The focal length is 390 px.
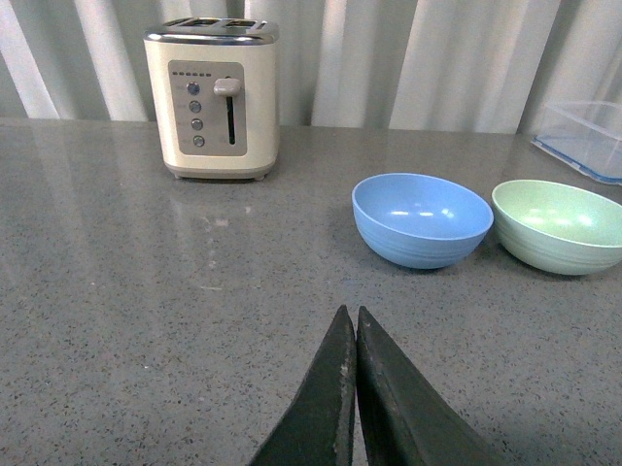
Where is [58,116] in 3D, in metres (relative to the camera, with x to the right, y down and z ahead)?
(-0.472, -0.229, 0.721)

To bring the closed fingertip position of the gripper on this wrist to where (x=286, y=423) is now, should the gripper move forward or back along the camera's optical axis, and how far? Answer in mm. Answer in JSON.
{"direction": "back", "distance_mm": 39}

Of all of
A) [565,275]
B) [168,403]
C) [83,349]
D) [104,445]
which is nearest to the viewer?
[104,445]

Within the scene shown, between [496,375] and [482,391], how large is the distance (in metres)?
0.021

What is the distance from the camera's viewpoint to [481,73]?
2.390 feet

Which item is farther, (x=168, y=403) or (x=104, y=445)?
(x=168, y=403)

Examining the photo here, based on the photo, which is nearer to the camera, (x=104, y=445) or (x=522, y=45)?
(x=104, y=445)

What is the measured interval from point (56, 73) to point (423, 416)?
2.799ft

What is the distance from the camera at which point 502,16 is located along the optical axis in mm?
673

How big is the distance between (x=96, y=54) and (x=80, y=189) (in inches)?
12.51

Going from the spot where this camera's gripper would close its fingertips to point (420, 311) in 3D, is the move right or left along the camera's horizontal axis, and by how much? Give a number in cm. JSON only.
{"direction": "right", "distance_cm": 8.3}

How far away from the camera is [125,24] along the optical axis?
65.0 cm

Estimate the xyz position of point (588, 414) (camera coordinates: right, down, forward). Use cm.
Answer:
(18.1, 11.4, 25.0)

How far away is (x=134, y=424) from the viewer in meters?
0.229

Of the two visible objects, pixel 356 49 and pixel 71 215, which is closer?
pixel 71 215

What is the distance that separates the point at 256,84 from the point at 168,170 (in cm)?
19.2

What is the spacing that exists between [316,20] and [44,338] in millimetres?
621

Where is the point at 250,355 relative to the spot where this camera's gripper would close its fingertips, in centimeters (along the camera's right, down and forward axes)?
(-5.2, 6.2, 17.5)

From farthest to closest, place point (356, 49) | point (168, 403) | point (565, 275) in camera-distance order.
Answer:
point (356, 49)
point (565, 275)
point (168, 403)

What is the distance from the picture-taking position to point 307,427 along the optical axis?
2.42 inches

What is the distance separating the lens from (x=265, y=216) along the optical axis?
17.69 inches

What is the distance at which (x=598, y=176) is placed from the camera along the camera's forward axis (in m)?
0.594

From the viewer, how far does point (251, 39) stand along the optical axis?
1.383 feet

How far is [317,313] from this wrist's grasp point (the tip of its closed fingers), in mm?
218

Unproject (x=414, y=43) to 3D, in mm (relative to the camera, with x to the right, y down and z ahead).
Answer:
(183, -345, 679)

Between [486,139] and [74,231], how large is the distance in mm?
703

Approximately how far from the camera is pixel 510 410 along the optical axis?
249 mm
